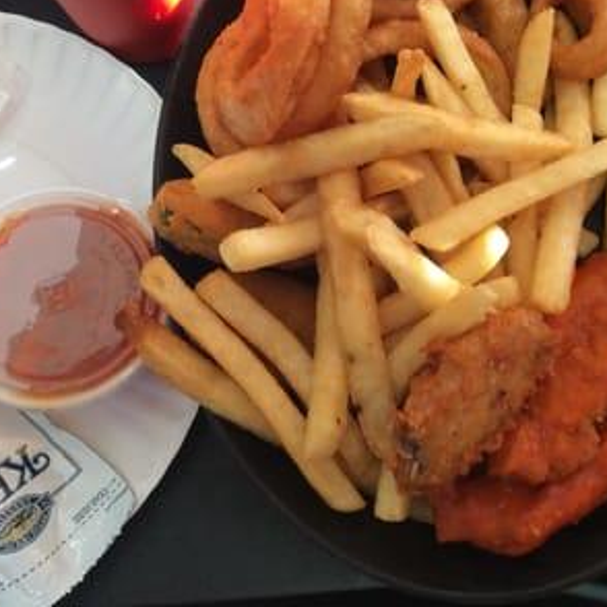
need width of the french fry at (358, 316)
Somewhere near 13 mm.
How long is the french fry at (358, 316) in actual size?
Somewhere around 94 mm.
